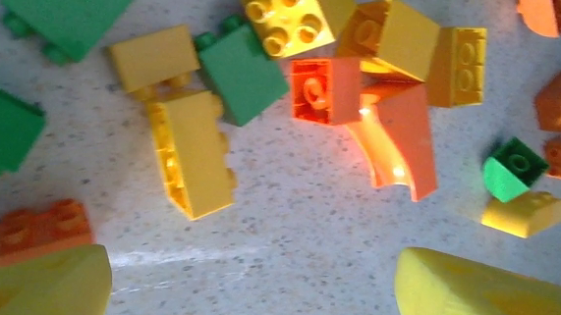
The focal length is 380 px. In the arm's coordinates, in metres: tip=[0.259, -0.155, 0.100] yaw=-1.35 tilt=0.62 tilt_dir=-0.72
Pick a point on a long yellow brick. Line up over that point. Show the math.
Long yellow brick: pixel (190, 155)
Spot straight below the gripper: (152, 180)
Offset right in the image ≈ 0.007 m
Offset up in the image ≈ 0.016 m
Image right, in the arm's axes = (cos(yaw), sin(yaw)) = (cos(-1.35), sin(-1.35)) = (0.219, -0.976)
Image up, in the arm's axes = (-sin(yaw), cos(yaw)) = (0.976, 0.219)
Move = offset right × image right + offset up × image up = 0.007 × (0.219, -0.976) + 0.016 × (0.976, 0.219) = (0.017, -0.003) m
Target = tip + move = (0.259, -0.155) + (0.017, -0.003) = (0.276, -0.158) m
Distance to move = √(0.017² + (-0.003)²) = 0.017 m
Lined up before moving (within 0.02 m)? 0.017 < 0.02, so yes
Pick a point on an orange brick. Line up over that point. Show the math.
Orange brick: pixel (11, 234)
Spot straight below the gripper: (152, 180)
Offset right in the image ≈ -0.053 m
Offset up in the image ≈ -0.005 m
Image right, in the arm's axes = (cos(yaw), sin(yaw)) = (cos(-1.35), sin(-1.35)) = (0.219, -0.976)
Image up, in the arm's axes = (-sin(yaw), cos(yaw)) = (0.976, 0.219)
Move = offset right × image right + offset up × image up = -0.053 × (0.219, -0.976) + (-0.005) × (0.976, 0.219) = (-0.016, 0.051) m
Target = tip + move = (0.259, -0.155) + (-0.016, 0.051) = (0.243, -0.104) m
Distance to move = √((-0.016)² + 0.051²) = 0.053 m
Lined up before moving (within 0.02 m)? 0.053 ≥ 0.02, so no
